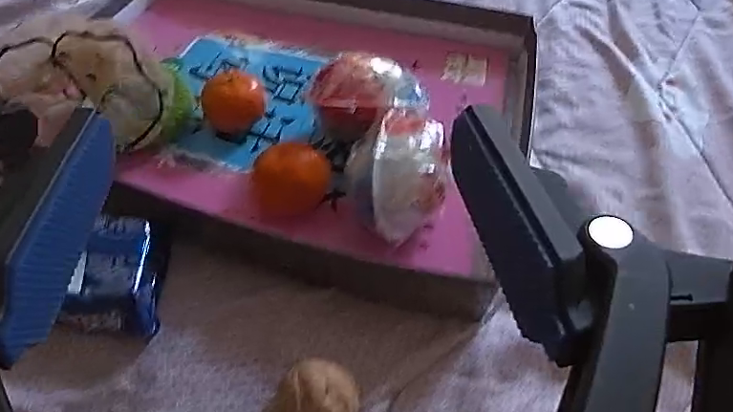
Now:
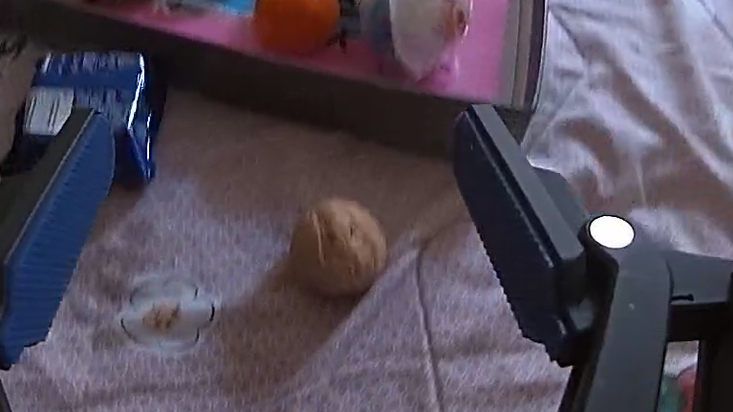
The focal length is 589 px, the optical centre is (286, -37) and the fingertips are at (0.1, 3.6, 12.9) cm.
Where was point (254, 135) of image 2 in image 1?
[251, 294]
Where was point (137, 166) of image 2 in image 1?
[142, 326]
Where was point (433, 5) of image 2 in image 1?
[414, 182]
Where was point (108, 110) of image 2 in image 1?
[117, 274]
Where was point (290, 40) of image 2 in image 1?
[283, 208]
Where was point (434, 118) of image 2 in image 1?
[411, 281]
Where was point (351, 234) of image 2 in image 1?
[326, 394]
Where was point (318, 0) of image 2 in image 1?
[310, 169]
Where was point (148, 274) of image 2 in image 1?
out of view
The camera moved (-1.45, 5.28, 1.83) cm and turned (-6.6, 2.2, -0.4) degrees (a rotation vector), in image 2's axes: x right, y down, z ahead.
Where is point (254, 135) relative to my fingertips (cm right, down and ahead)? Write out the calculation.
Match in image 1: (251, 294)
Lens distortion: too large to triangulate
Depth by eye ≈ 24.4 cm
Right of the camera ≈ -1.4 cm
Down from the camera ≈ 7.4 cm
Offset = (right, down, depth) - fingertips = (-1.4, 7.4, 24.4) - (0.1, 3.6, 12.9) = (-1.5, 3.8, 11.5) cm
Between the fingers? no
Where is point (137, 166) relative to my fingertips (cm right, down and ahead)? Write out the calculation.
Match in image 1: (142, 326)
Lens distortion: too large to triangulate
Depth by eye ≈ 21.4 cm
Right of the camera ≈ -5.8 cm
Down from the camera ≈ 7.9 cm
Offset = (right, down, depth) - fingertips = (-5.8, 7.9, 21.4) - (0.1, 3.6, 12.9) = (-5.9, 4.3, 8.5) cm
Between the fingers? no
